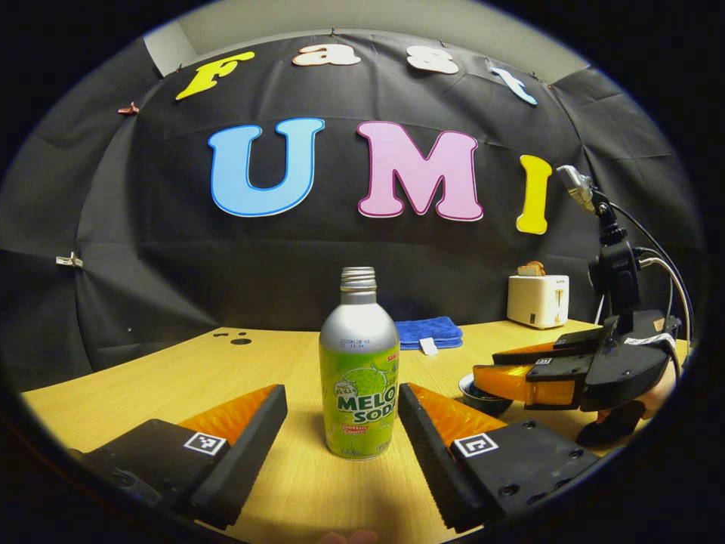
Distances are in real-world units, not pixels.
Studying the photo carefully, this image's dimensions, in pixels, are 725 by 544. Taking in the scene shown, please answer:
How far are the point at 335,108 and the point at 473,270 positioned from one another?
0.593 metres

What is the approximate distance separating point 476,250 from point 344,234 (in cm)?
33.4

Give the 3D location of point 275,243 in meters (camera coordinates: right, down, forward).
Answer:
(-0.196, -0.074, 0.516)

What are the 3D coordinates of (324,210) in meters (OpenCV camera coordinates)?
(-0.083, -0.156, 0.517)

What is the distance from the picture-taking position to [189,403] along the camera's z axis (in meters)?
0.208

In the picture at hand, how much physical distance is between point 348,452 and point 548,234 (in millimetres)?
817

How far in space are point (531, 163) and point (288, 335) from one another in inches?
36.20

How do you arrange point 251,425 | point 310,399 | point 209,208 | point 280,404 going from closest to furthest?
point 251,425, point 280,404, point 310,399, point 209,208

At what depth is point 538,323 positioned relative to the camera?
0.475m

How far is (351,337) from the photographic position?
158 millimetres

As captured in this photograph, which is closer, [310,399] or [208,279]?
[310,399]

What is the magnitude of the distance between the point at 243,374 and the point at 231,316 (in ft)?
0.851

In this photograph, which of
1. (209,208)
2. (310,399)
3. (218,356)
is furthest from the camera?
(209,208)

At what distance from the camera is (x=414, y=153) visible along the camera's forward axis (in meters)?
0.518

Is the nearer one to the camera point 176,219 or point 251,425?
point 251,425

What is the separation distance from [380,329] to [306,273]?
397mm

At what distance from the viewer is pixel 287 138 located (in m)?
0.483

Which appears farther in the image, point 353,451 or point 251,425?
point 353,451

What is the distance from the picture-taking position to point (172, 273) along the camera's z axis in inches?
19.16

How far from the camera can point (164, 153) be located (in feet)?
1.431

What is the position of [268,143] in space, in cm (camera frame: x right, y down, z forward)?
(-22.1, -35.8, 48.0)

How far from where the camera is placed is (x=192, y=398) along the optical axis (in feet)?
0.720

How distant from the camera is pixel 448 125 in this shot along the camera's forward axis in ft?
1.706
